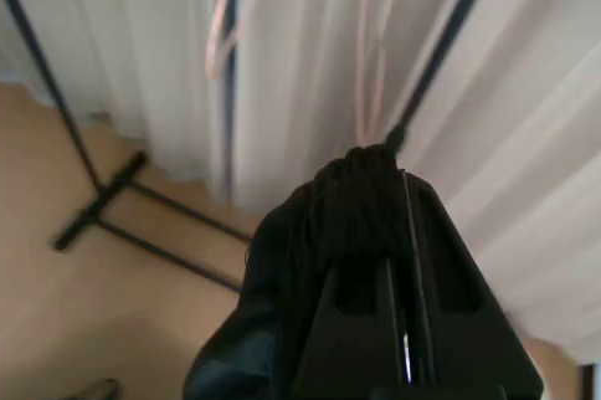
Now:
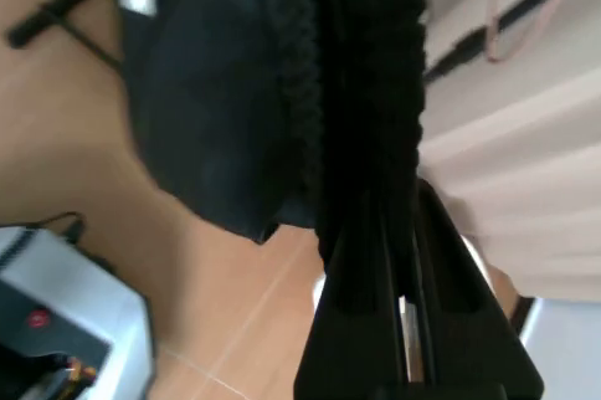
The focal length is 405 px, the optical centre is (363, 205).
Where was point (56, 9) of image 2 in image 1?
[90, 211]
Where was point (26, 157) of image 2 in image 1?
[71, 341]
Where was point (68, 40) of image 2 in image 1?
[102, 233]
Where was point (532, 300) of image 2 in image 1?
[593, 365]
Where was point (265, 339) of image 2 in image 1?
out of view
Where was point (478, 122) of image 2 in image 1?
[453, 200]
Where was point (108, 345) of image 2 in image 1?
out of view
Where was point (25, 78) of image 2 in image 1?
[68, 273]
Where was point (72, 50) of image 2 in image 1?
[105, 240]
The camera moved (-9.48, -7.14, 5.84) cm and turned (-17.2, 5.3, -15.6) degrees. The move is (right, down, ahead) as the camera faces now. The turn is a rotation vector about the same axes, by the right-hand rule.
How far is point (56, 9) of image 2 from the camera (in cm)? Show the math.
Match in image 1: (90, 211)
Lens distortion: too large to triangulate
Depth by eye ≈ 103.3 cm
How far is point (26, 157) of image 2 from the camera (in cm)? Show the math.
Match in image 1: (71, 341)
Lens distortion: too large to triangulate
Depth by eye ≈ 97.0 cm
